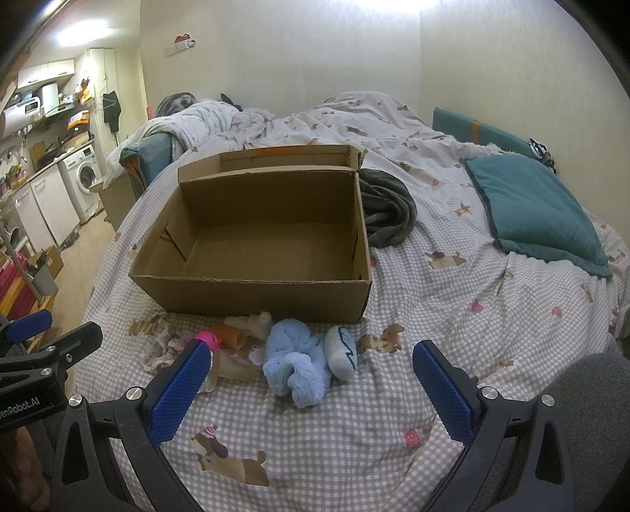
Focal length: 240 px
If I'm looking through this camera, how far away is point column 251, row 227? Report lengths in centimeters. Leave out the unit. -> 40.5
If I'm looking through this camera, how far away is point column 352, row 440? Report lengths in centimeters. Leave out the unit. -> 17.2
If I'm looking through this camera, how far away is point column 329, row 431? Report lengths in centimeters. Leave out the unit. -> 17.6
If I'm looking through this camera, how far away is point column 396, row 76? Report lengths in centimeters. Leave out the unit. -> 127.3
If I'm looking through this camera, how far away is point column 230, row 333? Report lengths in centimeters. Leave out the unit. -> 26.7
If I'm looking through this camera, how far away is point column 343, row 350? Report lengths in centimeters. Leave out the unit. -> 21.4
